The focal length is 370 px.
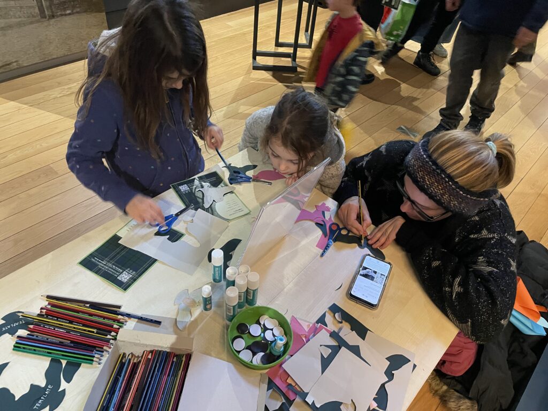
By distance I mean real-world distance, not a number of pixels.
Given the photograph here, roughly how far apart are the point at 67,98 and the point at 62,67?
0.46 m

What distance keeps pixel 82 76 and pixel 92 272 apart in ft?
7.76

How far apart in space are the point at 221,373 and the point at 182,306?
7.5 inches

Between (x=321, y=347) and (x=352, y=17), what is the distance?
63.5 inches

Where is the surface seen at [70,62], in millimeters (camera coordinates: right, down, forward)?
(-1575, -1110, 2893)

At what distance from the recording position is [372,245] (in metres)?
1.11

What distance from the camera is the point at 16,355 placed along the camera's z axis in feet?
2.49

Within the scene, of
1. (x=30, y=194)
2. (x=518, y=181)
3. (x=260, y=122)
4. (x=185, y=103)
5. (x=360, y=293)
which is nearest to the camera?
(x=360, y=293)

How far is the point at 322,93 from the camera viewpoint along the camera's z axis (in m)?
2.02

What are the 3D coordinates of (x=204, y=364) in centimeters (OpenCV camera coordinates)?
(-14, 33, 78)

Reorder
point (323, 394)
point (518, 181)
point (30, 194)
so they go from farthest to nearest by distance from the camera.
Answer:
point (518, 181)
point (30, 194)
point (323, 394)

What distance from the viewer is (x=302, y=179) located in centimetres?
89

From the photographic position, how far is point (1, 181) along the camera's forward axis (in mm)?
2012

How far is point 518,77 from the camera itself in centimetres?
355

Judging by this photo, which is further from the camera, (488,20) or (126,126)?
(488,20)

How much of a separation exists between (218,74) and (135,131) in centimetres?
213

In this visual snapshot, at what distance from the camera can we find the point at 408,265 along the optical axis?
1.08 metres

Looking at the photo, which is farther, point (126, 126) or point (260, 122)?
point (260, 122)

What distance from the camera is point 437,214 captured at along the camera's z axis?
116cm

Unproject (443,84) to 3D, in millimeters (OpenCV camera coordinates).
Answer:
(1498, -1072, 3299)

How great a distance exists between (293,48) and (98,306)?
2.80 meters

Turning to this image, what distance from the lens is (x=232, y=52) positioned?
3275mm

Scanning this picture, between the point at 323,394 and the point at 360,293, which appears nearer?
the point at 323,394
